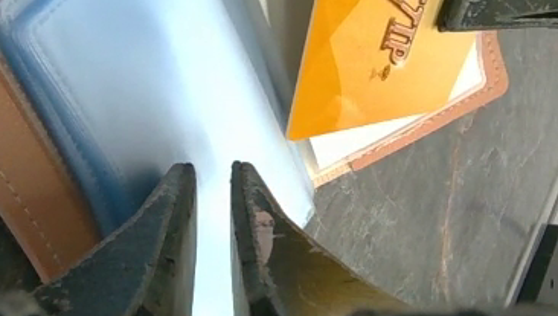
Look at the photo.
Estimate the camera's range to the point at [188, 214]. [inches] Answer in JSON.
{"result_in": 4.6}

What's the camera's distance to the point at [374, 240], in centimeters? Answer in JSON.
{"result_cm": 25.2}

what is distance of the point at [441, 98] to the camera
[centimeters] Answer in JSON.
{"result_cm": 19.6}

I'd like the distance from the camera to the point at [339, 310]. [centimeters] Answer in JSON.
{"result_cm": 7.4}

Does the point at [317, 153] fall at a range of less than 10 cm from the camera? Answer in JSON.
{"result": false}

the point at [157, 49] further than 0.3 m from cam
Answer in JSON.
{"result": false}

